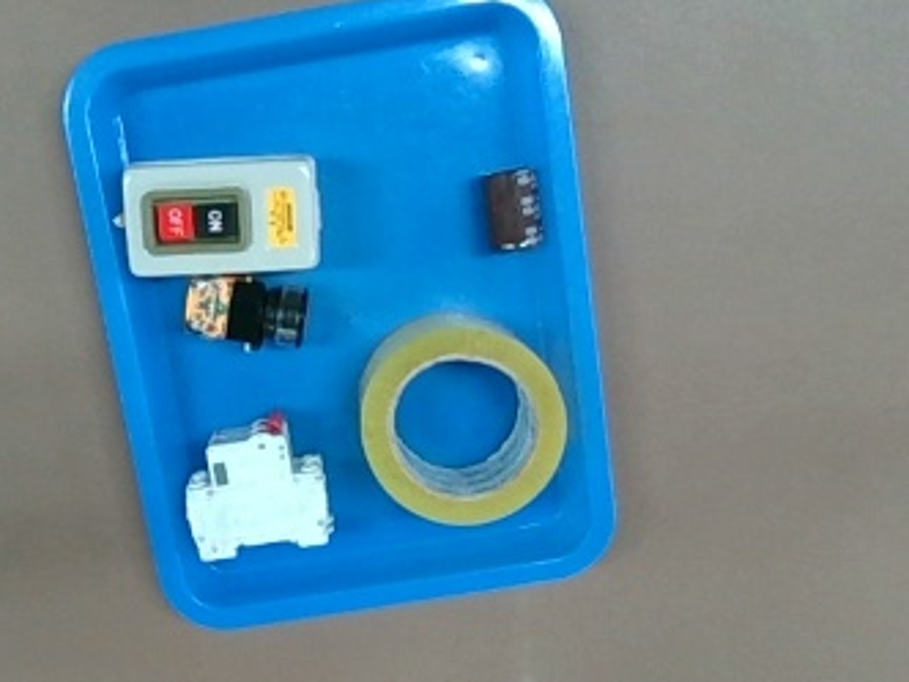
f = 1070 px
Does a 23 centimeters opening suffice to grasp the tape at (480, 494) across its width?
Yep
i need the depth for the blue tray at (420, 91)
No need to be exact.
Roughly 58 centimeters
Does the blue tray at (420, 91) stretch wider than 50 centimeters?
Nope
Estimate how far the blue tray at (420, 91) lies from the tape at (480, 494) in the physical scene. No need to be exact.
Roughly 23 centimeters
